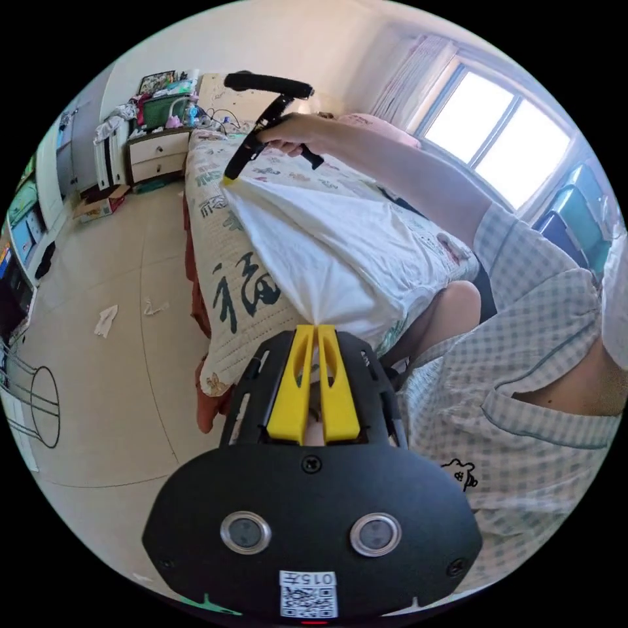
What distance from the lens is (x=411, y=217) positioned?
0.681 m

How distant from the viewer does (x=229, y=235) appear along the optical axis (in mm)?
261

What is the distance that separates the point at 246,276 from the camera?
22.8cm

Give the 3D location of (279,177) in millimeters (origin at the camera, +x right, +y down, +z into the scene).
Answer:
(-114, -428, 447)

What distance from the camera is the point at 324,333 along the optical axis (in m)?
0.113

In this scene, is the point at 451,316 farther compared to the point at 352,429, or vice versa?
the point at 451,316

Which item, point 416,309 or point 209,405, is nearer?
point 209,405

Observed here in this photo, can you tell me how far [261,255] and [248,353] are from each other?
5.09 inches

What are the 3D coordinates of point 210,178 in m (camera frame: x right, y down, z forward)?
(-0.290, -0.387, 0.360)

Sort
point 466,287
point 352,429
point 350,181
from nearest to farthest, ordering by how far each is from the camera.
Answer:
point 352,429 < point 466,287 < point 350,181

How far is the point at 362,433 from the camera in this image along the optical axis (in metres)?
0.061

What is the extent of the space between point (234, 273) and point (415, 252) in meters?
0.453

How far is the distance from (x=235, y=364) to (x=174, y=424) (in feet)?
1.742

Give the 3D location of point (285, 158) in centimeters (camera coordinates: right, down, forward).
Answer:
(-13.2, -67.9, 58.7)

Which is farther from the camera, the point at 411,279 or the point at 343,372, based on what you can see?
the point at 411,279

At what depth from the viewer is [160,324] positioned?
0.573m

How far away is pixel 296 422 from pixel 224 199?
0.427 m

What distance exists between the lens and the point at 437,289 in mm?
463

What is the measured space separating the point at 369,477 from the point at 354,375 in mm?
47

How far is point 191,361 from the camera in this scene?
566 millimetres

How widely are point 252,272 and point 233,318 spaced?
0.215ft

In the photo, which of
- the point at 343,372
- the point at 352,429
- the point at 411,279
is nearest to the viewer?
the point at 352,429

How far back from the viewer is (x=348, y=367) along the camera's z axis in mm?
87
